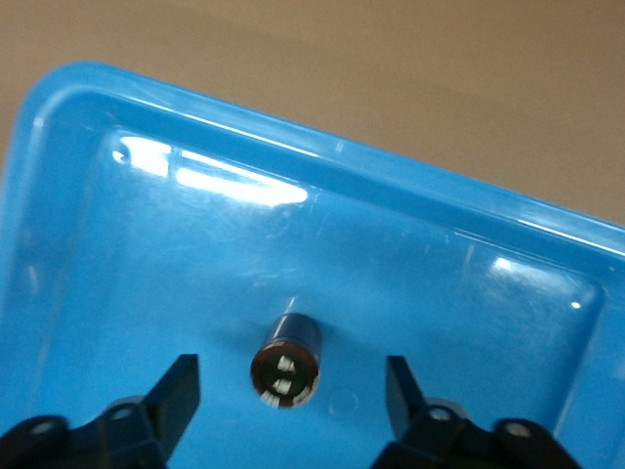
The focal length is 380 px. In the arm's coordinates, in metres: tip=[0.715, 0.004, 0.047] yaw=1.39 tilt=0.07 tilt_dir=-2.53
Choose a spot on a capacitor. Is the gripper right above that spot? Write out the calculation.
Capacitor: at (285, 361)
Where the gripper would land: (291, 381)
Error right in the picture ≈ -0.002 m
Error up in the picture ≈ 0.010 m
Picture right, in the arm's axes = (cos(yaw), sin(yaw)) = (cos(1.39), sin(1.39)) = (0.180, 0.984)
Picture up, in the arm's axes = (-sin(yaw), cos(yaw)) = (-0.984, 0.180)
Move = error right × picture right + error up × picture up = -0.002 × (0.180, 0.984) + 0.010 × (-0.984, 0.180) = (-0.010, 0.000) m
Goal = tip + move = (0.715, 0.004) + (-0.010, 0.000) = (0.705, 0.004) m
Length of the move = √((-0.010)² + 0.000²) = 0.010 m
Lined up (within 0.02 m)? 0.010 < 0.02, so yes
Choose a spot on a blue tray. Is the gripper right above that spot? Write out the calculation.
Blue tray: at (294, 147)
Where the gripper would land: (291, 381)
Error right in the picture ≈ 0.002 m
Error up in the picture ≈ 0.103 m
Picture right, in the arm's axes = (cos(yaw), sin(yaw)) = (cos(1.39), sin(1.39)) = (0.180, 0.984)
Picture up, in the arm's axes = (-sin(yaw), cos(yaw)) = (-0.984, 0.180)
Move = error right × picture right + error up × picture up = 0.002 × (0.180, 0.984) + 0.103 × (-0.984, 0.180) = (-0.101, 0.021) m
Goal = tip + move = (0.715, 0.004) + (-0.101, 0.021) = (0.614, 0.025) m
Length of the move = √((-0.101)² + 0.021²) = 0.103 m
Lined up (within 0.02 m)? 0.103 ≥ 0.02, so no
